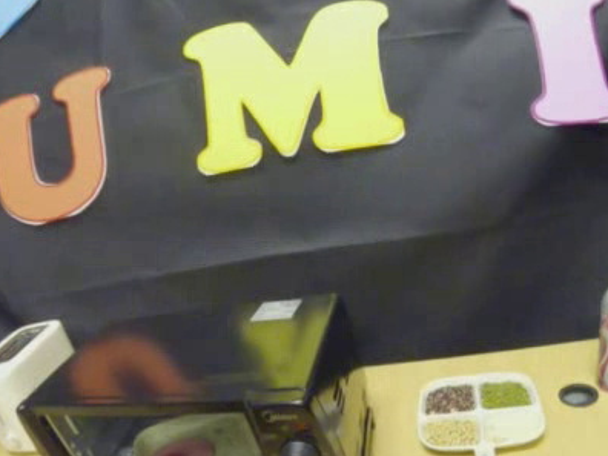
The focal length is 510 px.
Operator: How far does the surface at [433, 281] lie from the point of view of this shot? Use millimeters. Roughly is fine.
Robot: Approx. 810 millimeters.
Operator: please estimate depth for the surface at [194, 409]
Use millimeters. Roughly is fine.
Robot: Approx. 407 millimeters.
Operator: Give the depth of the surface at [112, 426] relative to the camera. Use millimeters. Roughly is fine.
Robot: Approx. 555 millimeters.
